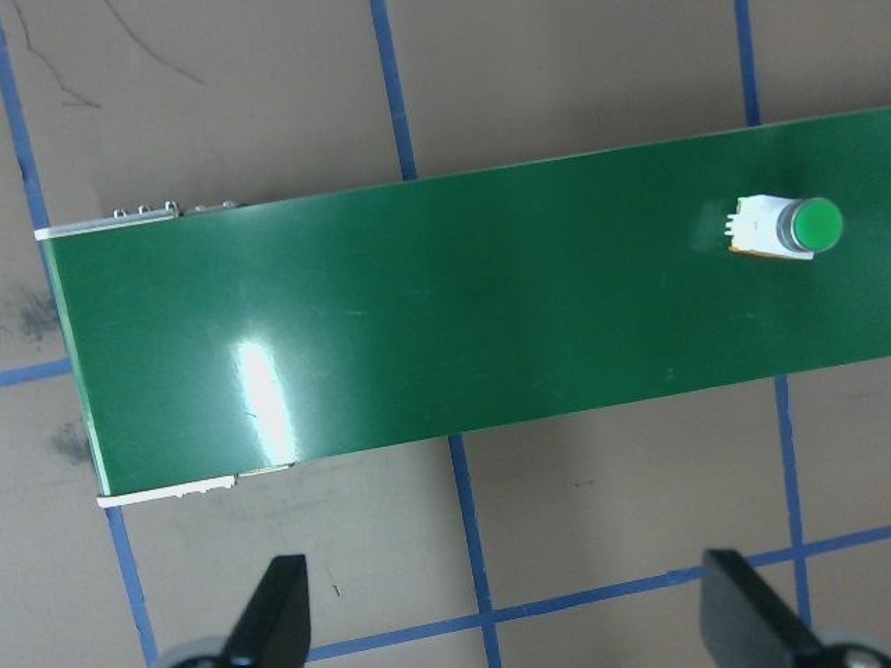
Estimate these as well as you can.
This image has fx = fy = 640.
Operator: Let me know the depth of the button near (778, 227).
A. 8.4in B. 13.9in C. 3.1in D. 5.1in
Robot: B. 13.9in
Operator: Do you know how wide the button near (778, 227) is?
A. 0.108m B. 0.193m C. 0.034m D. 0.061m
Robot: C. 0.034m
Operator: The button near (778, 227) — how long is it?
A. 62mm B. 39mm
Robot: A. 62mm
